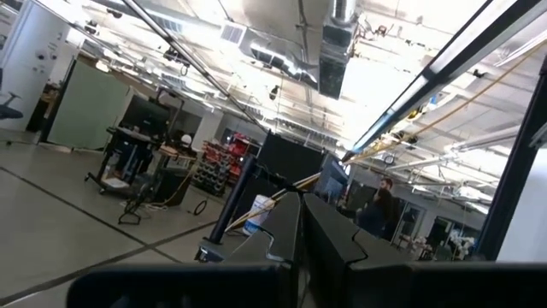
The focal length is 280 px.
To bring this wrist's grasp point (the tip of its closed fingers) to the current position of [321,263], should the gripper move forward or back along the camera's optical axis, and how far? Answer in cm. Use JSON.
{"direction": "back", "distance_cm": 3.3}

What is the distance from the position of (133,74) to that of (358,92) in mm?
4471

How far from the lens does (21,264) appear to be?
6.642 ft

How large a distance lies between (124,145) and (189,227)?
64.58 inches

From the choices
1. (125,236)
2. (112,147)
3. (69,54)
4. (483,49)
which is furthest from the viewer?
(69,54)

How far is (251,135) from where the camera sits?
5858 mm

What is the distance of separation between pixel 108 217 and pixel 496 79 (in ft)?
15.88

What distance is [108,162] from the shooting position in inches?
169.34

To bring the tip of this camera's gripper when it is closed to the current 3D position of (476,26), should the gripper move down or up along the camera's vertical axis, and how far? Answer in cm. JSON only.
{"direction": "up", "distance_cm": 111.9}

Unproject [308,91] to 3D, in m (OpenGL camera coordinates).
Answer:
(0.609, 1.236, -5.235)

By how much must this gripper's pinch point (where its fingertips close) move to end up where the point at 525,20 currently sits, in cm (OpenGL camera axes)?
(183.7, 102.3, -192.5)

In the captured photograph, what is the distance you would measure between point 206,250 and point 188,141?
4440 mm

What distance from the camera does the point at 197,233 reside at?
393.4cm

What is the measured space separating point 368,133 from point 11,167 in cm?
532.0

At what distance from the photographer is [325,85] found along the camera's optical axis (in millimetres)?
4228

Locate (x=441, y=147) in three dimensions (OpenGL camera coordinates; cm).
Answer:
(306.9, 16.7, -509.5)

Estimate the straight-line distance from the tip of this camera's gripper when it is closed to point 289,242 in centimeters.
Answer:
4.3

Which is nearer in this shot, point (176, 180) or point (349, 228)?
point (349, 228)

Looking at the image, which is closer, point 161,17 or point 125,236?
point 125,236

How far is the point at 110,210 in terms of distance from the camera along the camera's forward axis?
3.49 meters

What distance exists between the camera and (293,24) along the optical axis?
3.72m

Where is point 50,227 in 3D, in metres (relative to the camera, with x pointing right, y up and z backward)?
(-2.168, -0.679, -2.636)

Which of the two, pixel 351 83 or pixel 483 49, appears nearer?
pixel 483 49

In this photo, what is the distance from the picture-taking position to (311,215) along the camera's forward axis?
0.283ft

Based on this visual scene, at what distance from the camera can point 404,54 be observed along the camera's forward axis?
132.59 inches

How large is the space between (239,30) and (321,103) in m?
2.07

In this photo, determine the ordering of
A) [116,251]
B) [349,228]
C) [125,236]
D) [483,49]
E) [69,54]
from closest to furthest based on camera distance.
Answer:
1. [349,228]
2. [483,49]
3. [116,251]
4. [125,236]
5. [69,54]
